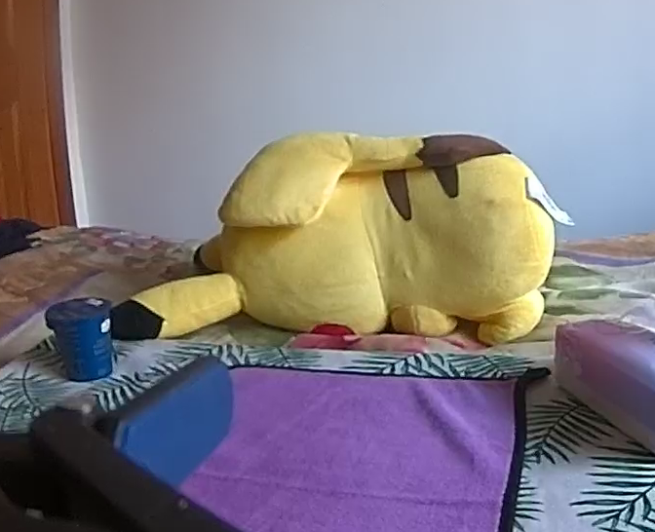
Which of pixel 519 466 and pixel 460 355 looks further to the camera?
pixel 460 355

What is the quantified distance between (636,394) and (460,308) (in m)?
0.29

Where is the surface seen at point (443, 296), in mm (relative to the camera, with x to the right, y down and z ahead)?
(117, 31, 726)

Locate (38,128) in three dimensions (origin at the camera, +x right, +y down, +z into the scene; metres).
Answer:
(-0.806, -0.352, 1.848)

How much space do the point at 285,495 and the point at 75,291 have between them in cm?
53.6

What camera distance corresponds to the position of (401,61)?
1.65m

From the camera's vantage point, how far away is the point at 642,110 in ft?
4.90

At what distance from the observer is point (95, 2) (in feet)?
6.13

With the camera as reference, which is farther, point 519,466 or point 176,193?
point 176,193

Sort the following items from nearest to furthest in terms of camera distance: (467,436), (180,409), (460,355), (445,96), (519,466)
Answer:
(180,409) < (519,466) < (467,436) < (460,355) < (445,96)

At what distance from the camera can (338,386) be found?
58.9 cm

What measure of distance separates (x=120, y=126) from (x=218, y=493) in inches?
65.69

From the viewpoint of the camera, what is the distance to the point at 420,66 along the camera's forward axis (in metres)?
1.64

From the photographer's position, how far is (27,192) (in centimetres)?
182.6

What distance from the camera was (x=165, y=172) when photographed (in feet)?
6.35

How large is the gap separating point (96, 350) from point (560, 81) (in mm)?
1270

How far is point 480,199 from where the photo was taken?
70.8 cm

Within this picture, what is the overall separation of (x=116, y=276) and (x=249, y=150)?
94.1cm

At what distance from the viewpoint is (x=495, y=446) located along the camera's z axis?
0.47 metres

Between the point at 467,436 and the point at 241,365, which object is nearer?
the point at 467,436

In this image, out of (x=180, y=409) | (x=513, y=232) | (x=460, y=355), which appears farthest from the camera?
(x=513, y=232)

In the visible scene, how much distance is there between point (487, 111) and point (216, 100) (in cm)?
69.8

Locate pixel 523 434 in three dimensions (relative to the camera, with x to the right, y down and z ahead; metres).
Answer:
(0.133, 0.119, 0.482)
